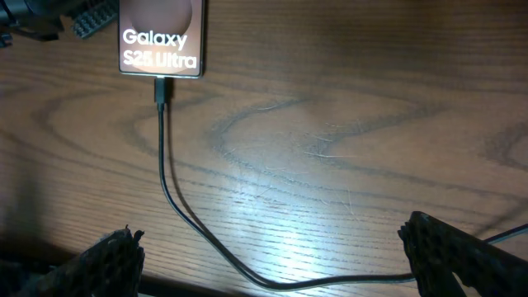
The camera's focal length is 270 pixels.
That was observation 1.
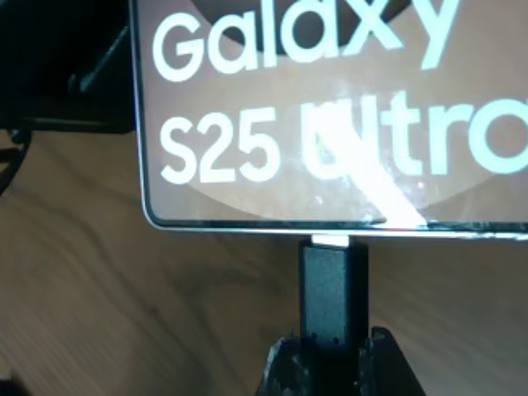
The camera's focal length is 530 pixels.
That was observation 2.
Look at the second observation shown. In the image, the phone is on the right.
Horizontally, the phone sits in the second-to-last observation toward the left.
